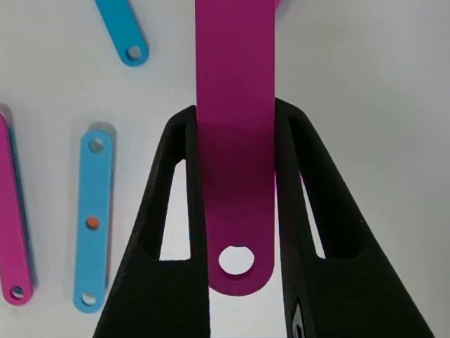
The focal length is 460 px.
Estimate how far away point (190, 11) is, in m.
0.287
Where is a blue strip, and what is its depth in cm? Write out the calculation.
Pixel: (97, 148)
Edges: (89, 312), (97, 129)
Size in pixels = sqrt((97 - 89)^2 + (312 - 129)^2) = 183 px
True size: about 11.7 cm
Distance from the camera = focal length * true size / size in pixels = 460 * 11.7 / 183 = 29.4 cm
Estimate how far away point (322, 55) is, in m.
0.286
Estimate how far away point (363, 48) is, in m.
0.284
